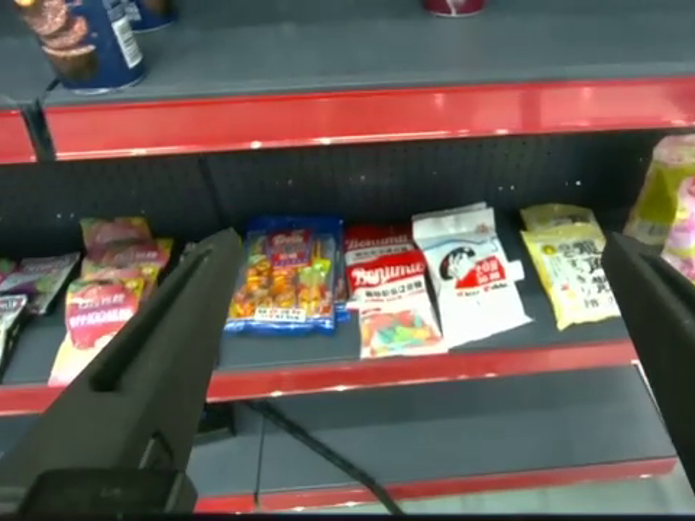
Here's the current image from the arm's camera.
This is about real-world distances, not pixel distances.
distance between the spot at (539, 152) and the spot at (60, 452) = 82.1 cm
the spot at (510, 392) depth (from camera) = 103.4 cm
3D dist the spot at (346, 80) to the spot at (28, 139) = 25.8 cm
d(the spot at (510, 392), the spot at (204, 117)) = 90.3 cm
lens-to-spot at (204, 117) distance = 38.9 cm
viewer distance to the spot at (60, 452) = 7.2 cm
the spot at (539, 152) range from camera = 77.7 cm
